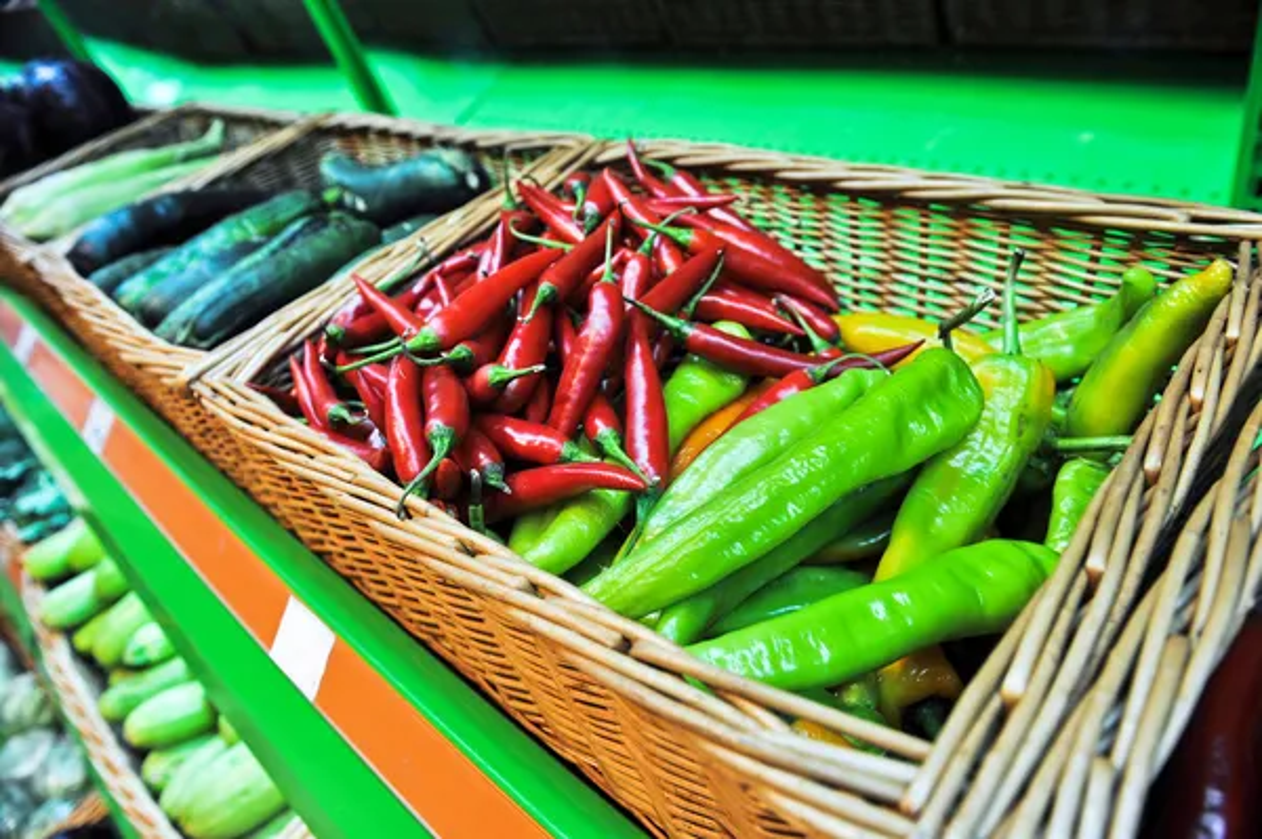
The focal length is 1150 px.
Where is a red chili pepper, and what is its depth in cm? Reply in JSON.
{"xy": [760, 352], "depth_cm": 57.9}
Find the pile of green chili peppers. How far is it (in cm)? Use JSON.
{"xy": [884, 501], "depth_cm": 50.0}
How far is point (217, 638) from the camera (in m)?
0.612
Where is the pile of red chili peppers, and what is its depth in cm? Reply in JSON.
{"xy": [558, 341], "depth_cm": 61.5}
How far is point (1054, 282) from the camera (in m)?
0.585
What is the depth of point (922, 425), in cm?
46.6
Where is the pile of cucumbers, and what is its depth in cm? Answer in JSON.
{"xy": [261, 242], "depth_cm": 86.3}
